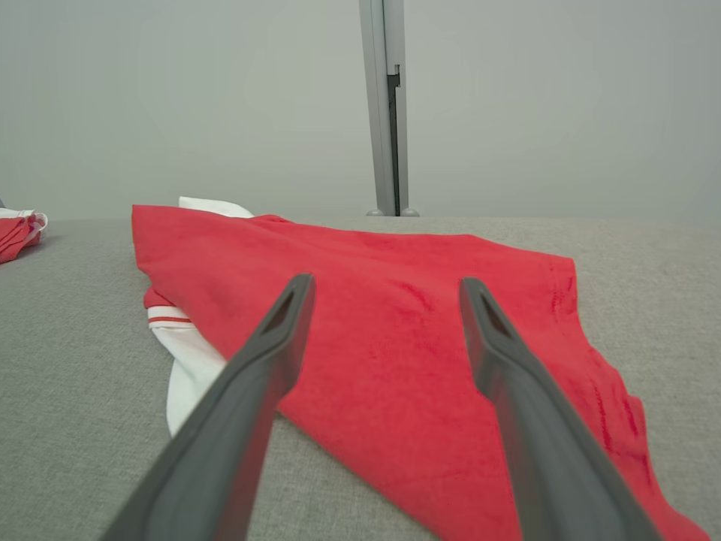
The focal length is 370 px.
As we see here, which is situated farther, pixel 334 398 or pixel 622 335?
pixel 622 335

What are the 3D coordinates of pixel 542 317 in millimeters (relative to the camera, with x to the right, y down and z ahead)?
(123, 32, 239)

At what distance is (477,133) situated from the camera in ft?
2.056

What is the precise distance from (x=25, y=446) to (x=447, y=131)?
647 mm

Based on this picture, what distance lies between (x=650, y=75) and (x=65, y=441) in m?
0.786

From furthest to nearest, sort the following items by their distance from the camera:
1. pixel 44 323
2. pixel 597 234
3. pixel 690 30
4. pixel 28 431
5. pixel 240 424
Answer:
pixel 690 30, pixel 597 234, pixel 44 323, pixel 28 431, pixel 240 424

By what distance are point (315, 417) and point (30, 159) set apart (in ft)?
3.518

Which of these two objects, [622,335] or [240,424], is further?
[622,335]

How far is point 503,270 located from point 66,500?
295mm

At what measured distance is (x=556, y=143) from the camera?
0.601 meters

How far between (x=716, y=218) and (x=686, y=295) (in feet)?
1.709

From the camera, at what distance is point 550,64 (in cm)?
54.3

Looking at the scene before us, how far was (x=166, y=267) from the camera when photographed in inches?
11.61

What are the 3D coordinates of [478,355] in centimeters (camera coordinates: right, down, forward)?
(2.7, 1.9, 8.3)

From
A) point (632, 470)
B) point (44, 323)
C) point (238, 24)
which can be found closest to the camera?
point (632, 470)

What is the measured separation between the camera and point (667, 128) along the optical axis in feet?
1.780

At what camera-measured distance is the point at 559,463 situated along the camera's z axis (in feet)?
0.190

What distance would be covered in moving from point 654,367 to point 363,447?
18.1 centimetres

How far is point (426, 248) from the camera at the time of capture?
0.311 metres

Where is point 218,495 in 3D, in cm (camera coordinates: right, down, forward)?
(-2.1, 3.4, 5.7)

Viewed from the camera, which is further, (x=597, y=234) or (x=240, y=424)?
(x=597, y=234)

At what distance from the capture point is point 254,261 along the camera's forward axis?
0.286 meters

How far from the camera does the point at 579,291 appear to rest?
0.273 metres
